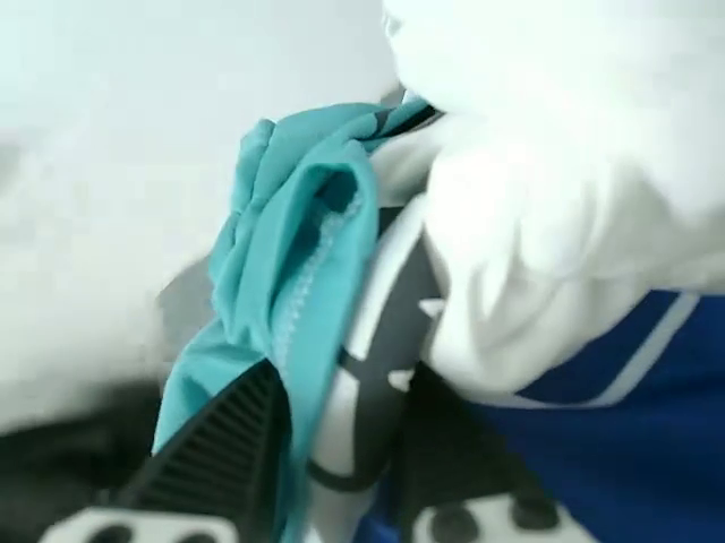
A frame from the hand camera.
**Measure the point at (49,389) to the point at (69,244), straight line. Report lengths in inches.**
My estimate is 12.2 in.

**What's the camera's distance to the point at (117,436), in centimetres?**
About 63.8 cm.

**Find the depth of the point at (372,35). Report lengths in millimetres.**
Estimated at 407 mm.

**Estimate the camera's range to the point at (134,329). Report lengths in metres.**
Depth: 0.652 m.

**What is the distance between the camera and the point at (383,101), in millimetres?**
The camera is 455 mm from the point at (383,101).

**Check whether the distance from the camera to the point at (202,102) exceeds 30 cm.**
yes

